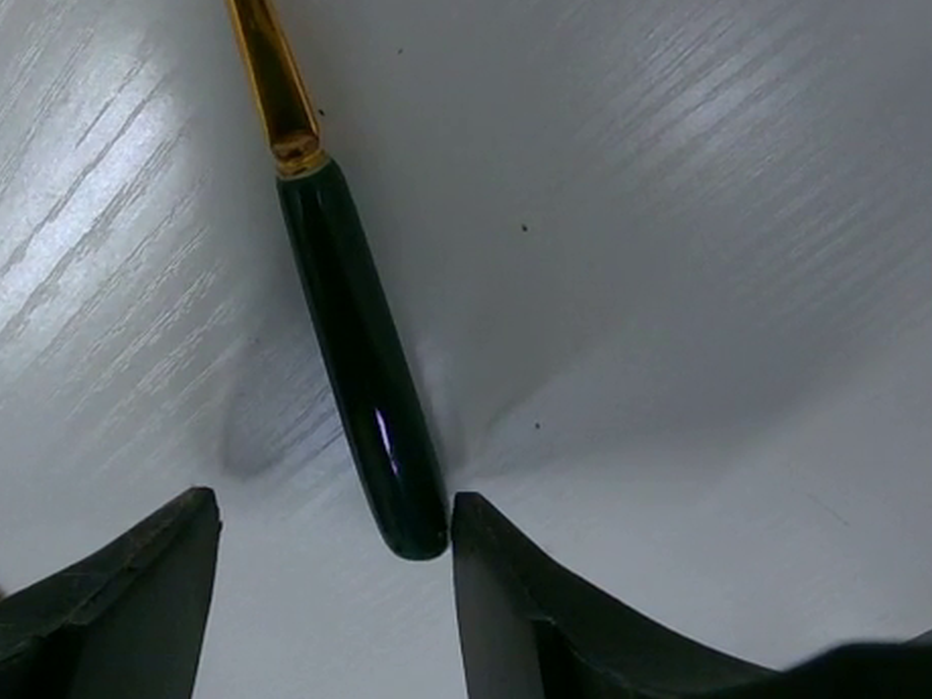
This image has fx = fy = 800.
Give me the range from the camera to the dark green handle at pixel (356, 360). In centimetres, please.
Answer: 13.0 centimetres.
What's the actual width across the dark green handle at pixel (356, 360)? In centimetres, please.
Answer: 1.3 centimetres.
